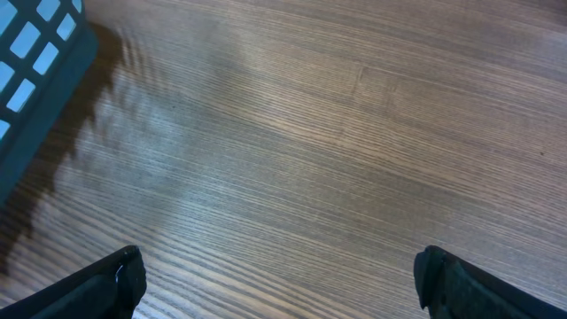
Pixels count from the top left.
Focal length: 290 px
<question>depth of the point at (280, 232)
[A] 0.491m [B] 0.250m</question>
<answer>B</answer>
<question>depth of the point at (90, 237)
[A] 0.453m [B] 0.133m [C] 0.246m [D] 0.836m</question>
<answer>C</answer>
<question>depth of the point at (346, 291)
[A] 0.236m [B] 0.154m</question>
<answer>A</answer>
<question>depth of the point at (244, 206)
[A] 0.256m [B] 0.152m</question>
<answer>A</answer>
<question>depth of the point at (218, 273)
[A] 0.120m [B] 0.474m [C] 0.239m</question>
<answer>C</answer>
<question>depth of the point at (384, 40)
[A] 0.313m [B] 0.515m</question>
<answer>A</answer>
